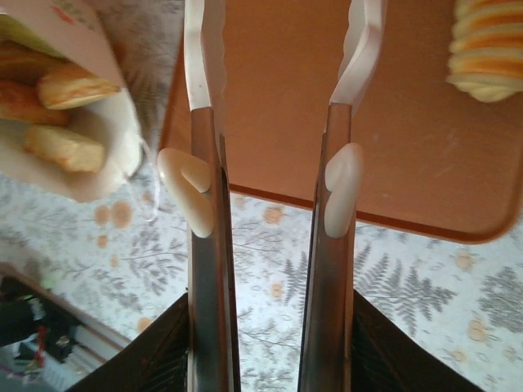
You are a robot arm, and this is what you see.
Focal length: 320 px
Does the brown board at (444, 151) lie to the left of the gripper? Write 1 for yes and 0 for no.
0
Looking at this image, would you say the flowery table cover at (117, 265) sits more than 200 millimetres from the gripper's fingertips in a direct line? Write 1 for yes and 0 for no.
1
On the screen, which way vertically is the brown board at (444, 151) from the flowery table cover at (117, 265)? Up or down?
Up
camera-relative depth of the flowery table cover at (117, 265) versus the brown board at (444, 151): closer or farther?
Farther
